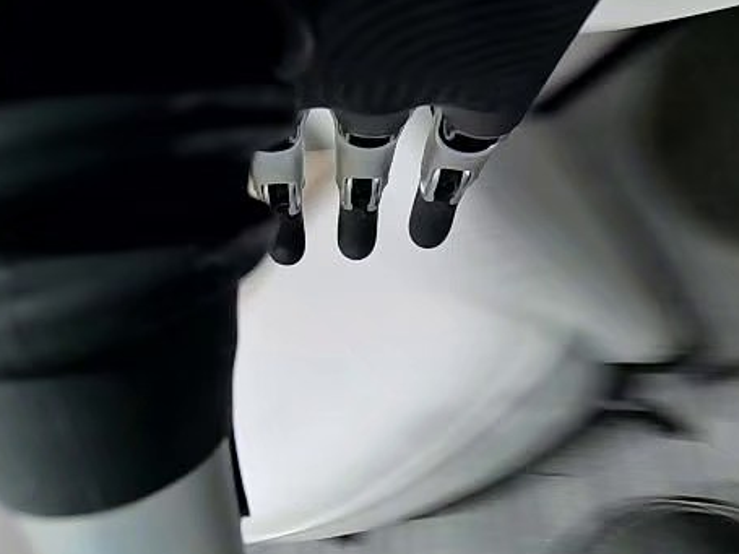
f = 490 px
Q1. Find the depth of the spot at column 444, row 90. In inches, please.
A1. 3.1 inches

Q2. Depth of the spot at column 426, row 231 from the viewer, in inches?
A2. 7.4 inches

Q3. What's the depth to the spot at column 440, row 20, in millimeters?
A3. 64 millimeters

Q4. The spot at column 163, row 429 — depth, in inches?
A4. 2.4 inches

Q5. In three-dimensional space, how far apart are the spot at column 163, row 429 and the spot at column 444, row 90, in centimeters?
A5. 6.5 centimeters

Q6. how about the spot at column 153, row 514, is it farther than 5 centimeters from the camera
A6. yes

